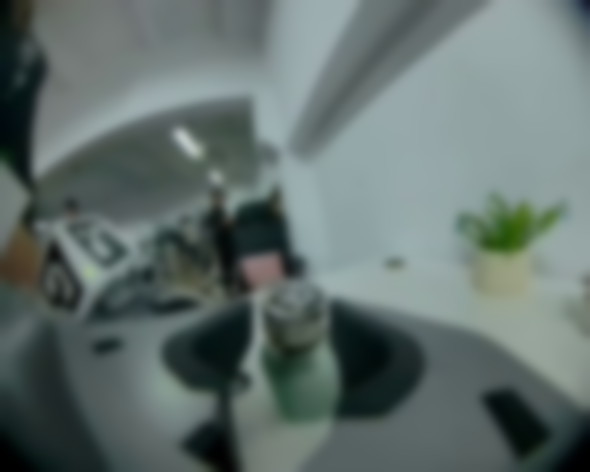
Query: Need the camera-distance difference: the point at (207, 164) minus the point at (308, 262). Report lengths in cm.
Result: The point at (207, 164) is 257 centimeters farther back.
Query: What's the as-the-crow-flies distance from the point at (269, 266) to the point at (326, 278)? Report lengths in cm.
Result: I'd say 87 centimeters.
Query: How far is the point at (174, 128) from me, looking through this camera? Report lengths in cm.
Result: I'd say 200 centimeters.
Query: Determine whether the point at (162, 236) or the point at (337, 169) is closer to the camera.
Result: The point at (337, 169) is the nearer one.
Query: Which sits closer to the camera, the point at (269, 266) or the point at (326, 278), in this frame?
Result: The point at (326, 278) is in front.
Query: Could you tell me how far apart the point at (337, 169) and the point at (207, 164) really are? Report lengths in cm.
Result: It comes to 436 centimeters.
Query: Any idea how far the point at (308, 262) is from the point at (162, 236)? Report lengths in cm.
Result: About 510 centimeters.
